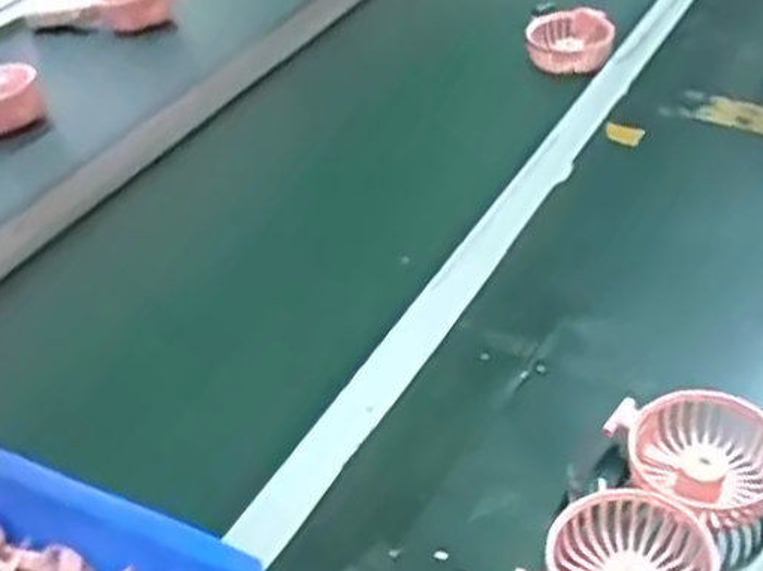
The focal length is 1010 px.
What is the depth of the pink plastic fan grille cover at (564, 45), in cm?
105.6
